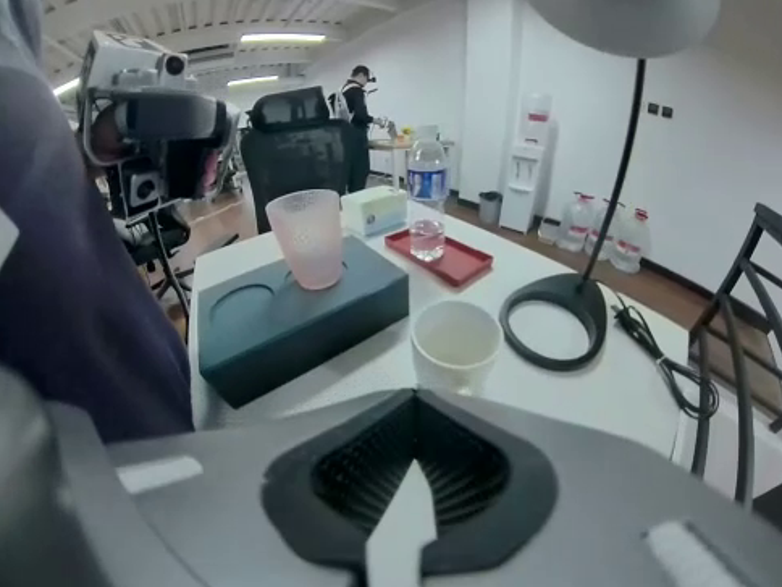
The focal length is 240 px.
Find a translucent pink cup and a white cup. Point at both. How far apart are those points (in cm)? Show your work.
Translucent pink cup: pixel (307, 240), depth ≈ 23.5 cm
White cup: pixel (456, 346), depth ≈ 25.3 cm
Gap in the image plane ≈ 19.1 cm
Depth gap = 25.3 − 23.5 = 1.8 cm
Straight-line distance = √(gap in the image plane² + depth gap²) = √(19.1² + 1.8²) = 19.2 cm
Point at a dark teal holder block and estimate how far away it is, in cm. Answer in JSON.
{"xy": [341, 306], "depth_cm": 25.0}
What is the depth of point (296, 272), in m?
0.261
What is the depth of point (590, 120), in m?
1.704
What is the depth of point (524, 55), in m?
1.801
